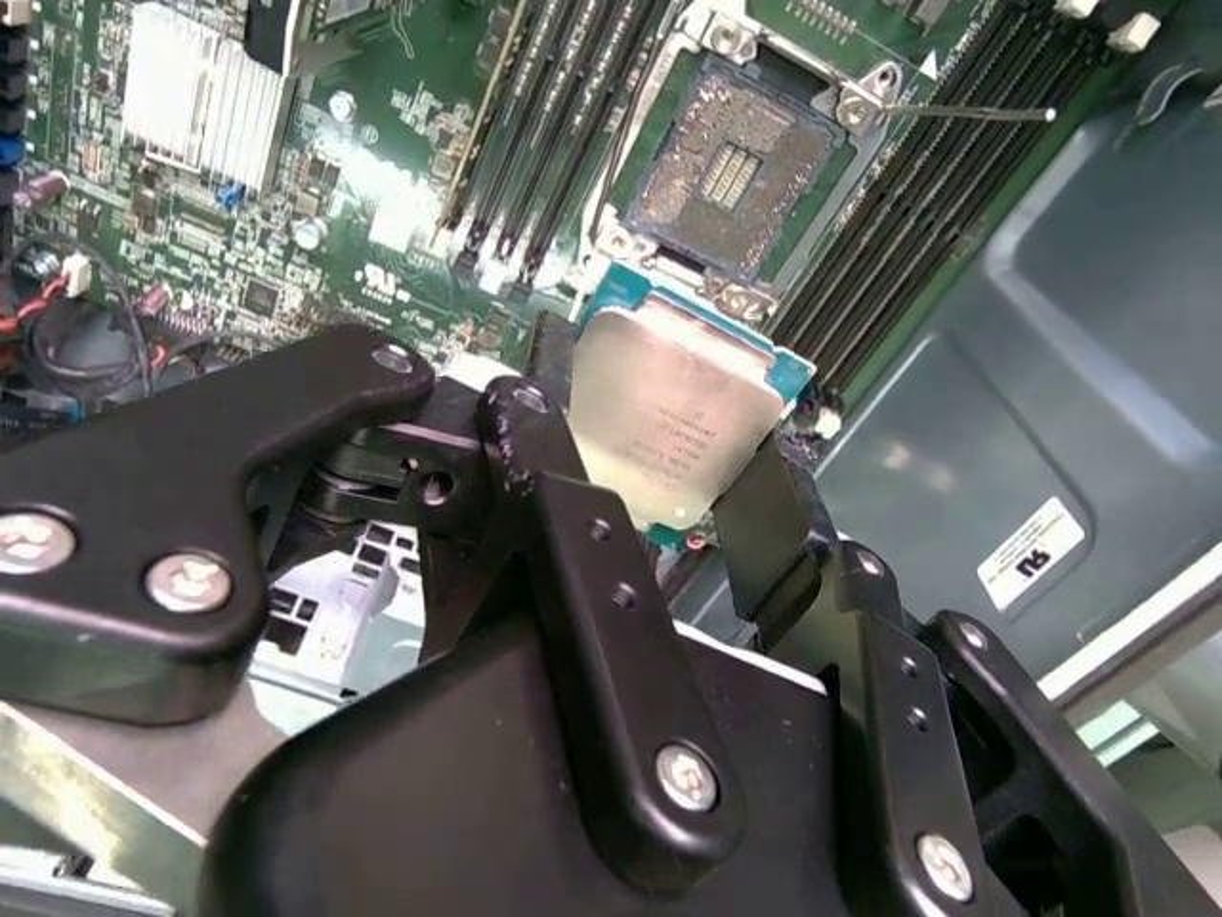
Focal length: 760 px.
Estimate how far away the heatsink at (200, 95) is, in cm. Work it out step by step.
Actual size: about 4.6 cm
Opposite edges: (129, 74), (284, 120)
Apparent size = sqrt((284 - 129)^2 + (120 - 74)^2) = 162 px
Depth = focal length * actual size / apparent size = 760 * 4.6 / 162 = 21.6 cm
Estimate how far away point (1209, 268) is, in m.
0.183
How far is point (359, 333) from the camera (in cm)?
10.4
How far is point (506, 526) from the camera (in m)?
0.092
